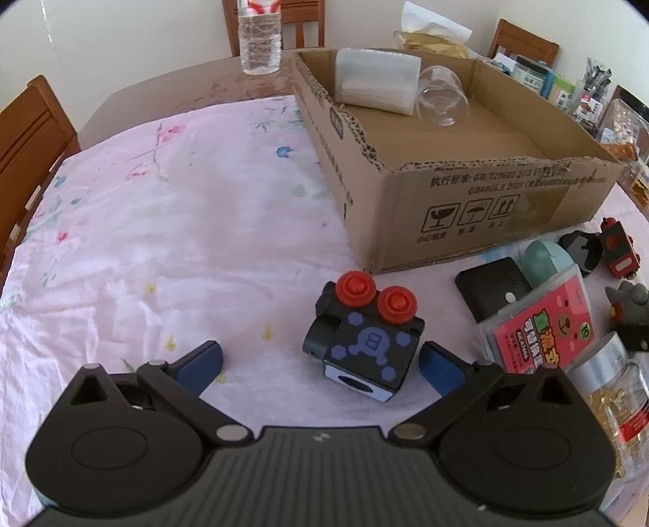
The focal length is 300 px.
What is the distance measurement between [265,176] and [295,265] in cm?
9.1

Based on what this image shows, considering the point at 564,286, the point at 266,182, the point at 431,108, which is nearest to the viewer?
the point at 564,286

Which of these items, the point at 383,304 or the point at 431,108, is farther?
the point at 431,108

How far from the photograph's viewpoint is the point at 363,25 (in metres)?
0.95

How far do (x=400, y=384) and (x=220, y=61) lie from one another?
62.6cm

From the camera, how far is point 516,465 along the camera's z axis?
41 millimetres

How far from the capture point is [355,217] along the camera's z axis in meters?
0.16

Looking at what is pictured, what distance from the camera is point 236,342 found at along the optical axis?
15.0cm

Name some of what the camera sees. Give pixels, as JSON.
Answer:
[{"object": "water bottle", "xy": [259, 36]}, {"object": "gold-filled jar", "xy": [608, 397]}]

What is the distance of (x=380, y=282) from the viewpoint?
0.17 meters

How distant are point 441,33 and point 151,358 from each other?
62.3 centimetres

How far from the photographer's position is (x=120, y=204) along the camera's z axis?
21.3 centimetres

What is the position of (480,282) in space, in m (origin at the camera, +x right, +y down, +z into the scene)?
(0.096, 0.006, 0.164)

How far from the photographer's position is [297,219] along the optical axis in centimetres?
20.1

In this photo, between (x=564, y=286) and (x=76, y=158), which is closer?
(x=564, y=286)

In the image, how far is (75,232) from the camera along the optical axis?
0.20 metres

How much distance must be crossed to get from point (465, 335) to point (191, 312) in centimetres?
15.5

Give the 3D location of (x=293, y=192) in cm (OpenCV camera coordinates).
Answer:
(-2.0, -5.9, 21.7)
